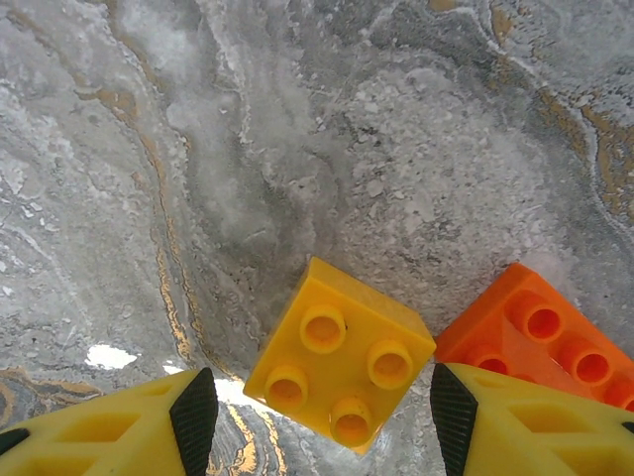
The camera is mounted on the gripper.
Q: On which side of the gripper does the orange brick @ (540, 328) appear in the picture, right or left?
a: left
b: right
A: b: right
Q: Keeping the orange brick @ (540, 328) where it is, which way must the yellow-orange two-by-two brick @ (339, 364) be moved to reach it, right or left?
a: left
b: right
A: b: right
